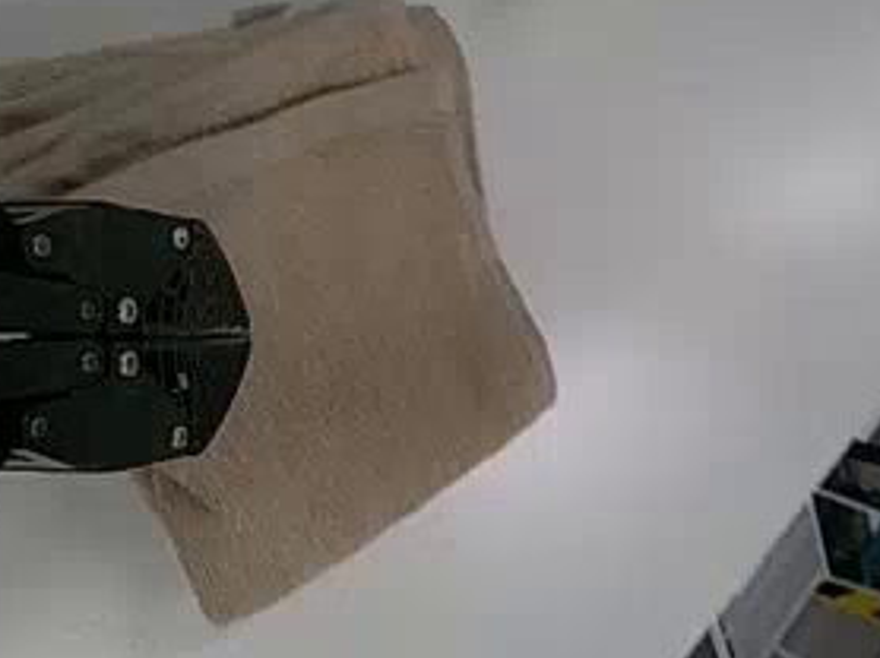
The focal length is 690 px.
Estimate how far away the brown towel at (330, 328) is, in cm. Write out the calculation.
Actual size: about 19.2 cm
Endpoints: (175, 38), (423, 501)
Size in the image = sqrt((423 - 175)^2 + (501 - 38)^2) = 525 px
Distance = focal length * actual size / size in the image = 690 * 19.2 / 525 = 25.2 cm
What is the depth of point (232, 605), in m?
0.25
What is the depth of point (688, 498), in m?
0.47
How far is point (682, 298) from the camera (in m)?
0.44
